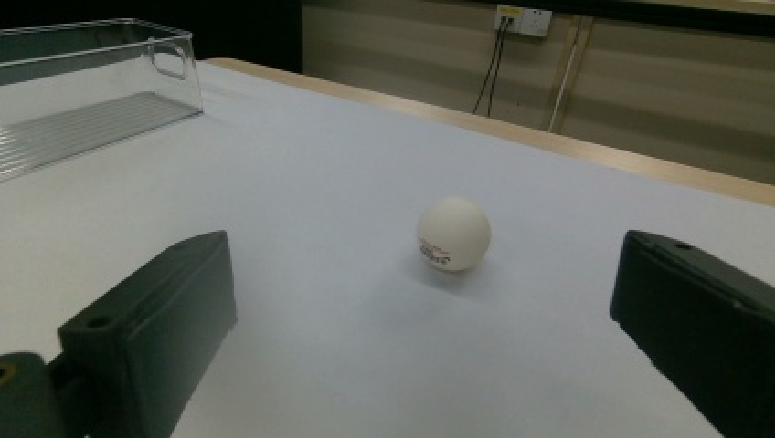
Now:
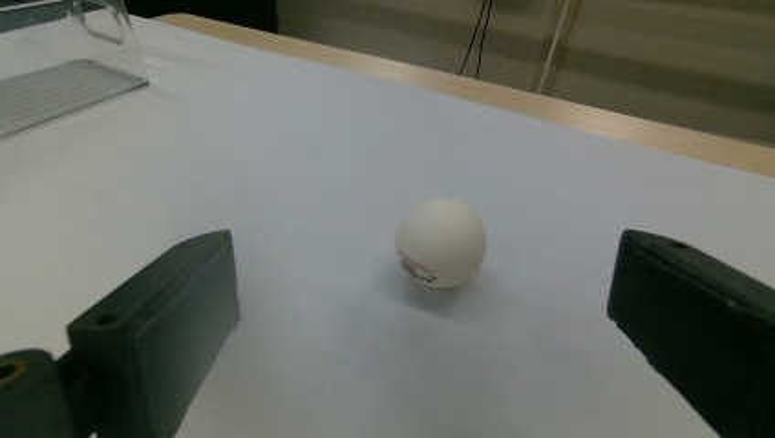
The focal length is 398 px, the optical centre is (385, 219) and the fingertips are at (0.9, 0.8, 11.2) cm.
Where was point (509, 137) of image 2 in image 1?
[514, 162]
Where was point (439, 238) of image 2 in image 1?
[452, 226]
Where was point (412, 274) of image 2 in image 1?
[429, 257]
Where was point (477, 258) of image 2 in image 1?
[484, 246]
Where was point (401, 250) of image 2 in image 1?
[421, 237]
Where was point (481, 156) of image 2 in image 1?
[490, 175]
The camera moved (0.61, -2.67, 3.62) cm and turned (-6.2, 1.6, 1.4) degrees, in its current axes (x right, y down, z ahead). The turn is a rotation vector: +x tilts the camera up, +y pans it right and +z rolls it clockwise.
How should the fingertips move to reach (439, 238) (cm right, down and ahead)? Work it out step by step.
Same point in image 1: (452, 226)
Lens distortion: small
Corrected for the turn = (452, 226) rotated by (6.2, -1.6, -1.4) degrees = (440, 181)
Parallax in y = 181 - 238 = -57 px
Pixels from centre = 181 - 219 = -38 px
Depth = (focal length * move down - pixels from centre * move ahead) / parallax = (398 * (-2.67) - (-38) * 3.62) / (-57) = (-1062.66 - (-137.56)) / (-57) = -925.1 / (-57) = 16.2 cm
Right of the camera = (x - centre x) * depth / focal length = (439 - 385) * 16.2 / 398 = 2.2 cm
Down from the camera = (y - centre y) * depth / focal length = (238 - 219) * 16.2 / 398 = 0.8 cm
From the fingertips = (right, down, depth) - fingertips = (2.2, 0.8, 16.2) - (0.9, 0.8, 11.2) = (1.3, 0.0, 5.0) cm
Would closing now pinch that exact spot? no
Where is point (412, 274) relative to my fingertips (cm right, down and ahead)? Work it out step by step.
Same point in image 1: (429, 257)
Lens distortion: small
Corrected for the turn = (429, 257) rotated by (6.2, -1.6, -1.4) degrees = (418, 213)
Parallax in y = 213 - 274 = -61 px
Pixels from centre = 213 - 219 = -6 px
Depth = (focal length * move down - pixels from centre * move ahead) / parallax = (398 * (-2.67) - (-6) * 3.62) / (-61) = (-1062.66 - (-21.72)) / (-61) = -1040.94 / (-61) = 17.1 cm
Right of the camera = (x - centre x) * depth / focal length = (412 - 385) * 17.1 / 398 = 1.2 cm
Down from the camera = (y - centre y) * depth / focal length = (274 - 219) * 17.1 / 398 = 2.4 cm
From the fingertips = (right, down, depth) - fingertips = (1.2, 2.4, 17.1) - (0.9, 0.8, 11.2) = (0.3, 1.6, 5.9) cm
Would closing now pinch that exact spot? no
